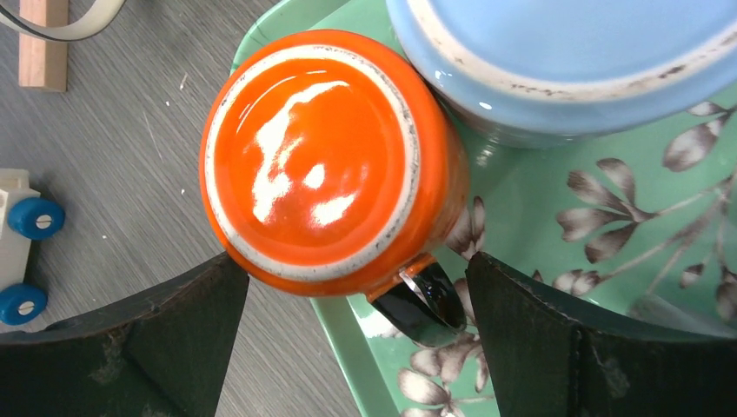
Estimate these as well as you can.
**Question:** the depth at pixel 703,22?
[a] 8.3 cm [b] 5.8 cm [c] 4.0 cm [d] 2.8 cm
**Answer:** a

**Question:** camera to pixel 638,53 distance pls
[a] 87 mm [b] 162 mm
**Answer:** a

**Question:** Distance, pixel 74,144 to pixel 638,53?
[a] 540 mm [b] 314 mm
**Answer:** b

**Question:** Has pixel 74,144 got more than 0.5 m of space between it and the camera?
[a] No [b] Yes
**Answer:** a

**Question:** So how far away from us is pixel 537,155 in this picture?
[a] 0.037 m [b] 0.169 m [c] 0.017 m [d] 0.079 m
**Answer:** b

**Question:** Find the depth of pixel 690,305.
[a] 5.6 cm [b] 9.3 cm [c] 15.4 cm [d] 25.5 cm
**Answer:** c

